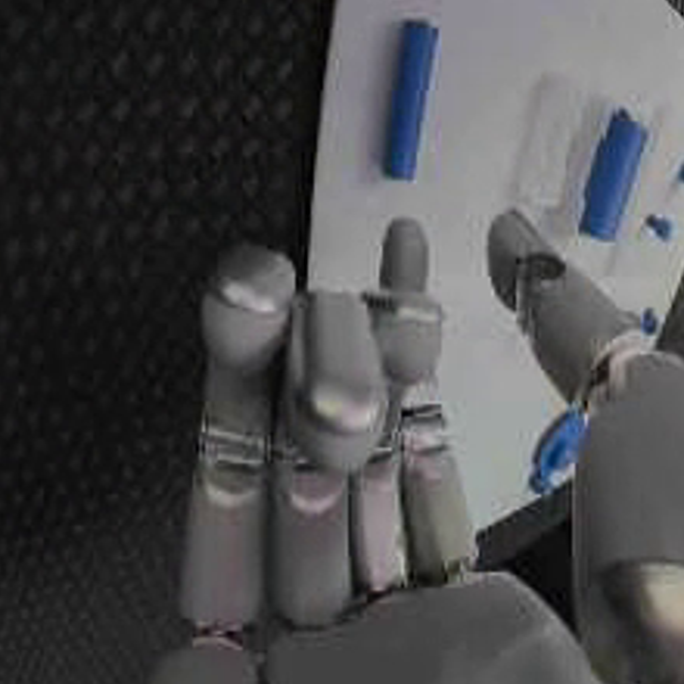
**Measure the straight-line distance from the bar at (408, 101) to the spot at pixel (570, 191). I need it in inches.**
approximately 5.1in

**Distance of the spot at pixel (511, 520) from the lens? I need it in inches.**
approximately 15.3in

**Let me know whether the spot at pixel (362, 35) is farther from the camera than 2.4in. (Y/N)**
Y

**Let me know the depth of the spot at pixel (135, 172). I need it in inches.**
approximately 5.7in

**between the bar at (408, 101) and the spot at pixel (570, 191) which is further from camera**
the spot at pixel (570, 191)

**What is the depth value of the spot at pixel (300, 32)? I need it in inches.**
approximately 5.5in

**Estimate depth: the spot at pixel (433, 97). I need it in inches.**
approximately 6.5in

